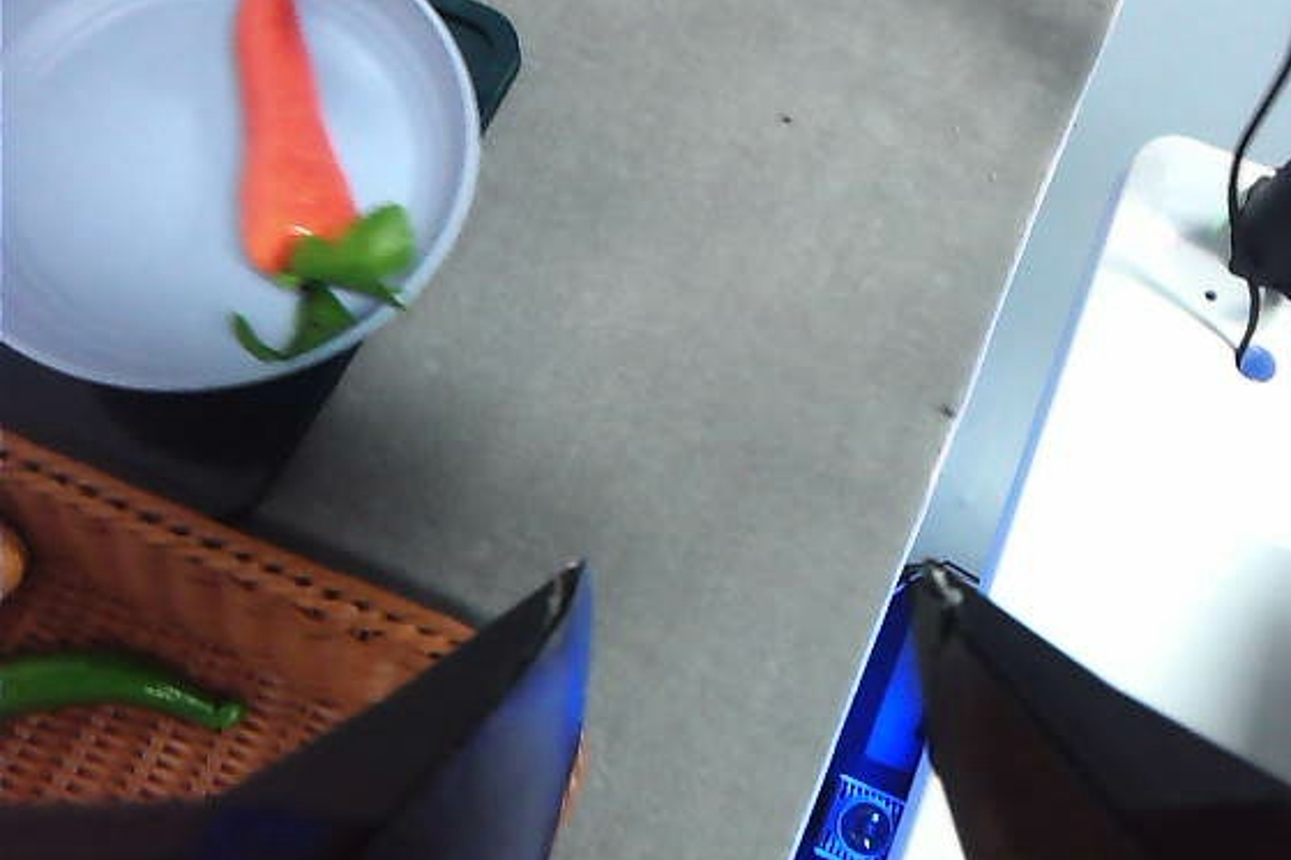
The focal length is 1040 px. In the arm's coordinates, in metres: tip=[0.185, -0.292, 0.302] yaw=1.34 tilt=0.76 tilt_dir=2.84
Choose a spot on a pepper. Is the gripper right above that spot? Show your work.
Pepper: pixel (42, 683)
Spot straight below the gripper: (703, 751)
Error right in the image ≈ -0.223 m
Error up in the image ≈ 0.018 m
Image right, in the arm's axes = (cos(yaw), sin(yaw)) = (cos(1.34), sin(1.34)) = (0.229, 0.973)
Image up, in the arm's axes = (-sin(yaw), cos(yaw)) = (-0.973, 0.229)
Move = error right · image right + error up · image up = -0.223 · (0.229, 0.973) + 0.018 · (-0.973, 0.229) = (-0.069, -0.213) m
Target = tip + move = (0.185, -0.292) + (-0.069, -0.213) = (0.116, -0.505) m
Distance to move = √((-0.069)² + (-0.213)²) = 0.224 m
Lined up (within 0.02 m)? 0.224 ≥ 0.02, so no
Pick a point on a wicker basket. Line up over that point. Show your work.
Wicker basket: pixel (310, 644)
Spot straight below the gripper: (703, 751)
Error right in the image ≈ -0.136 m
Error up in the image ≈ 0.032 m
Image right, in the arm's axes = (cos(yaw), sin(yaw)) = (cos(1.34), sin(1.34)) = (0.229, 0.973)
Image up, in the arm's axes = (-sin(yaw), cos(yaw)) = (-0.973, 0.229)
Move = error right · image right + error up · image up = -0.136 · (0.229, 0.973) + 0.032 · (-0.973, 0.229) = (-0.062, -0.125) m
Target = tip + move = (0.185, -0.292) + (-0.062, -0.125) = (0.123, -0.417) m
Distance to move = √((-0.062)² + (-0.125)²) = 0.140 m
Lined up to begin with (within 0.02 m)? 0.140 ≥ 0.02, so no
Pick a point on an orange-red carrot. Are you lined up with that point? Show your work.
Orange-red carrot: pixel (293, 187)
Spot straight below the gripper: (703, 751)
Error right in the image ≈ -0.173 m
Error up in the image ≈ 0.218 m
Image right, in the arm's axes = (cos(yaw), sin(yaw)) = (cos(1.34), sin(1.34)) = (0.229, 0.973)
Image up, in the arm's axes = (-sin(yaw), cos(yaw)) = (-0.973, 0.229)
Move = error right · image right + error up · image up = -0.173 · (0.229, 0.973) + 0.218 · (-0.973, 0.229) = (-0.252, -0.118) m
Target = tip + move = (0.185, -0.292) + (-0.252, -0.118) = (-0.067, -0.410) m
Distance to move = √((-0.252)² + (-0.118)²) = 0.278 m
Lined up (within 0.02 m)? 0.278 ≥ 0.02, so no
